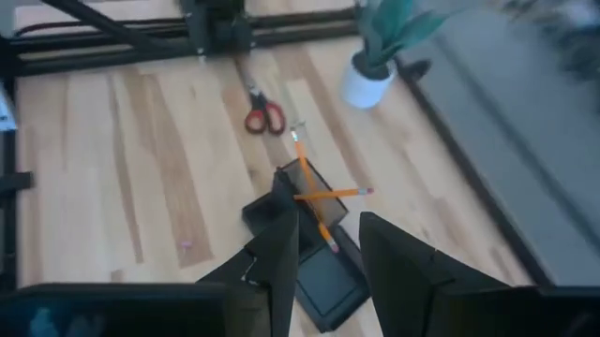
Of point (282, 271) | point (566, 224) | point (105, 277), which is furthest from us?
point (566, 224)

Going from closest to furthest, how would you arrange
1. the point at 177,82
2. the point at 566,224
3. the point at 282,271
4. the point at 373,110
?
the point at 282,271 → the point at 177,82 → the point at 373,110 → the point at 566,224

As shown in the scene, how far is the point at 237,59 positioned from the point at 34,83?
1.159ft

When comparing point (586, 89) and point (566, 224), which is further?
point (586, 89)

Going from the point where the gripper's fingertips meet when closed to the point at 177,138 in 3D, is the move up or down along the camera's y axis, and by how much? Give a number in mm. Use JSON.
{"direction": "up", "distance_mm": 73}

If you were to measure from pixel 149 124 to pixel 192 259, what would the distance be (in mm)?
246

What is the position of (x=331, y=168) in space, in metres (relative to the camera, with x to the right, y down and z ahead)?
(0.055, -0.003, 0.548)

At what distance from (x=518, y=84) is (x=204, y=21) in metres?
2.361

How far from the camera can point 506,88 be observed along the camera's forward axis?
2106 millimetres

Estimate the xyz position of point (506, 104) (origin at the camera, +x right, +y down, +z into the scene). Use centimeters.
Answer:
(138.2, -44.1, 202.7)

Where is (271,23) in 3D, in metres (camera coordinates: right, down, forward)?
(-0.065, -0.321, 0.666)

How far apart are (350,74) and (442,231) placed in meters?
0.334

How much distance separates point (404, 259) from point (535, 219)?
200.8 centimetres

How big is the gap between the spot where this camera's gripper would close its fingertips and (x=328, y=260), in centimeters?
38.0

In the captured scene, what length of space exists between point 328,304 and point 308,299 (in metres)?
0.030

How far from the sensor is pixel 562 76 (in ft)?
7.503

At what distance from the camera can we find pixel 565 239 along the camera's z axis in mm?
1601

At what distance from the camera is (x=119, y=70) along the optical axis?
0.560 meters

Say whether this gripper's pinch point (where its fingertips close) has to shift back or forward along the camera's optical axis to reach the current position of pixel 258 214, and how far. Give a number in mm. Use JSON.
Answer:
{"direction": "forward", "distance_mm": 368}

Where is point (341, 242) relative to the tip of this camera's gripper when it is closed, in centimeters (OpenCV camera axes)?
(5.4, 9.7, 37.2)

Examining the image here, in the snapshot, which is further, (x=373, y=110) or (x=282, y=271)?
(x=373, y=110)

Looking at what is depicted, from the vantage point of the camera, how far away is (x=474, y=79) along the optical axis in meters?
2.087

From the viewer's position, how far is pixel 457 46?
223.0 cm

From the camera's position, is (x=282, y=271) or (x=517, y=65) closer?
(x=282, y=271)

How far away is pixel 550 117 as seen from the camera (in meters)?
2.043

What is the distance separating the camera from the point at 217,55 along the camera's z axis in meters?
0.621

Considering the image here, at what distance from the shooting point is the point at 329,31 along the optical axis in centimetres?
70.2
